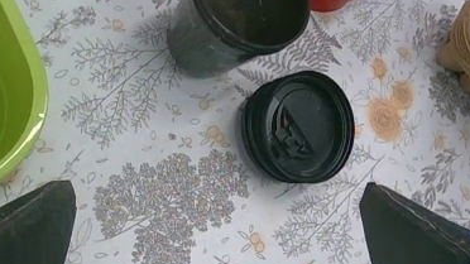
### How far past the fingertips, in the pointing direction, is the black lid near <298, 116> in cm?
For the fingertips to be even with the black lid near <298, 116>, the arm must advance 19.6 cm.

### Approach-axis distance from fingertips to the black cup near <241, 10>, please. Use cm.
Moving straight along its axis, the tool tip reaches the level of the black cup near <241, 10> after 25.9 cm.

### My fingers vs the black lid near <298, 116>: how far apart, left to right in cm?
Lining my fingers up with the black lid near <298, 116> takes a sideways move of 6.4 cm right.

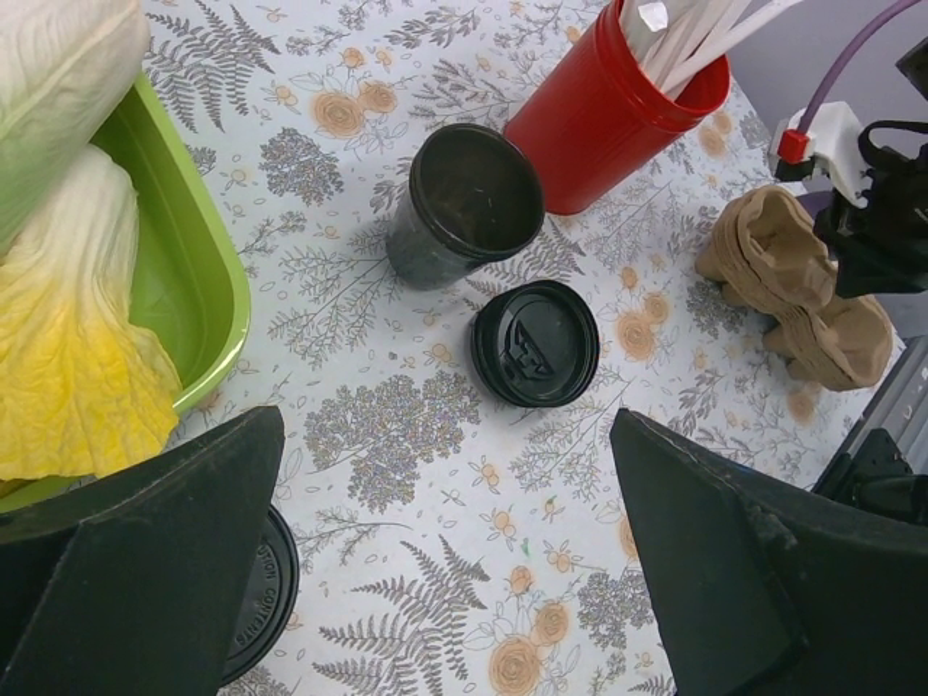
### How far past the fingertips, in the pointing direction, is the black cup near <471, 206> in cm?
For the fingertips to be even with the black cup near <471, 206>, the arm must advance 26.5 cm.

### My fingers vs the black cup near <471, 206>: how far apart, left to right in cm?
Lining my fingers up with the black cup near <471, 206> takes a sideways move of 1.4 cm right.

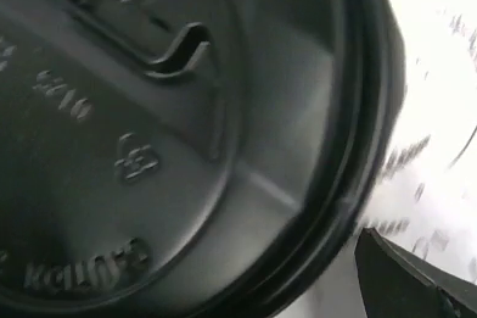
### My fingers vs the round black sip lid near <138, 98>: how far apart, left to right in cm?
Lining my fingers up with the round black sip lid near <138, 98> takes a sideways move of 1.1 cm left.

